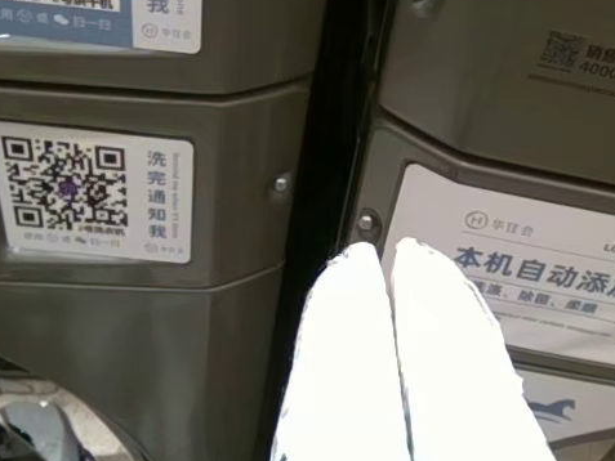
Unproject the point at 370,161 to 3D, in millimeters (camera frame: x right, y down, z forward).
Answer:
(33, -35, 439)

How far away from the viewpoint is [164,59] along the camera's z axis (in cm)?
38.9

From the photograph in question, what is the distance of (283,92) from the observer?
42.5 cm

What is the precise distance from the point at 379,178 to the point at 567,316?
0.131m

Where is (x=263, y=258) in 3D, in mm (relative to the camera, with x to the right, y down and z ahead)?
(-27, 17, 507)

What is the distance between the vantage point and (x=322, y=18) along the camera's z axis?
1.367 ft

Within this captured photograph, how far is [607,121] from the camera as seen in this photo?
375mm

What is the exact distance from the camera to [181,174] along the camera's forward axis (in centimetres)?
43.7

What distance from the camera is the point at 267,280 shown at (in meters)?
0.525

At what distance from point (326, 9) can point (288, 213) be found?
12.5cm

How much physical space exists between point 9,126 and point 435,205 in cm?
21.2

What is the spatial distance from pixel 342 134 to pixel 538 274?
129mm

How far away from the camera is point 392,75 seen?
401 mm

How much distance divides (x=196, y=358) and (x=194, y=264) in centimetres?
9.1

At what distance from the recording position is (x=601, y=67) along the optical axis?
35.8cm

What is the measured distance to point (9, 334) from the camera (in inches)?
20.47

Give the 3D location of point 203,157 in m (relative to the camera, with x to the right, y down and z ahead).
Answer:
(-0.053, -0.036, 0.431)
